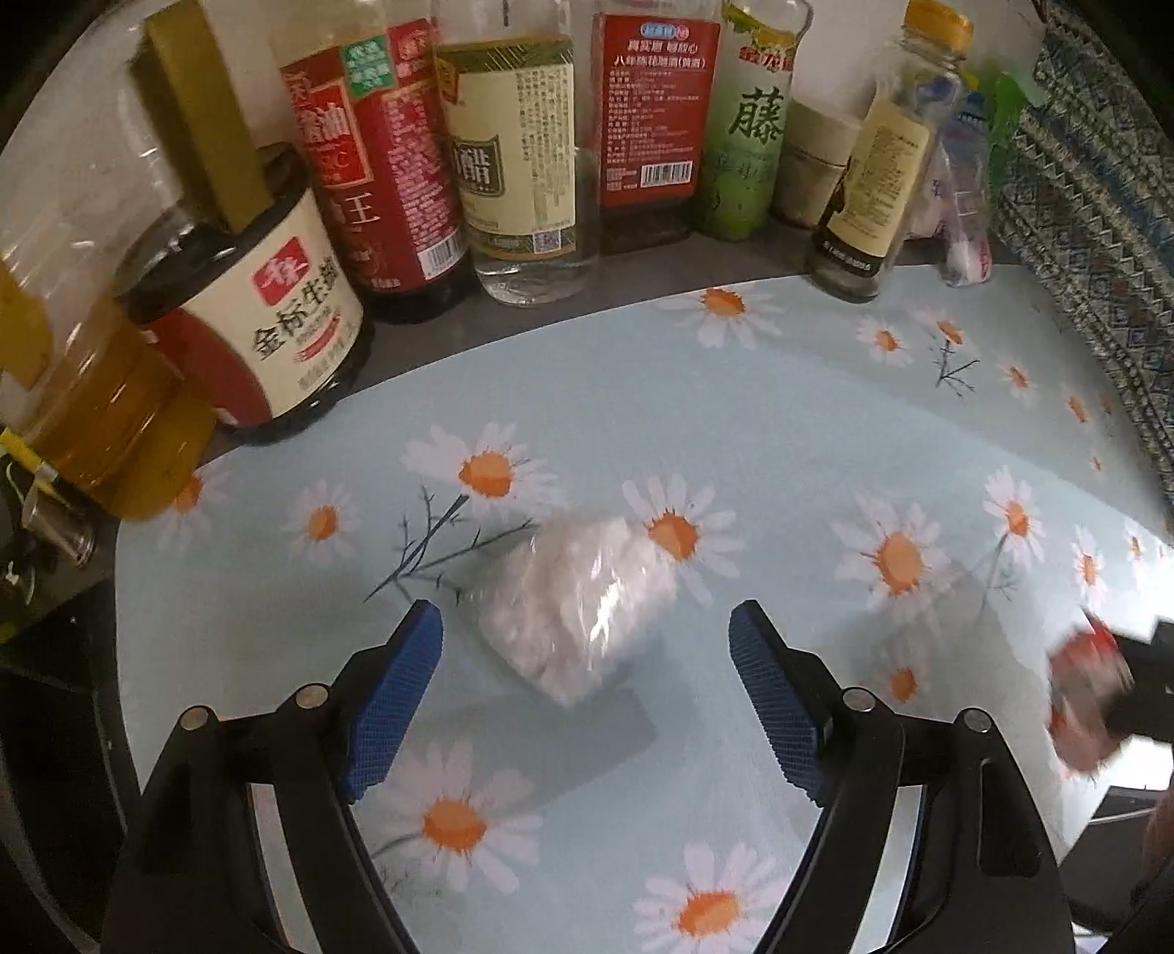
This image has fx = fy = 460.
Tell which is farther away: the daisy-print tablecloth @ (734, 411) or the crumpled white plastic wad. Format: JSON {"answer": "daisy-print tablecloth"}
Does the crumpled white plastic wad fit in 4.1 inches of space side to side? Format: JSON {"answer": true}
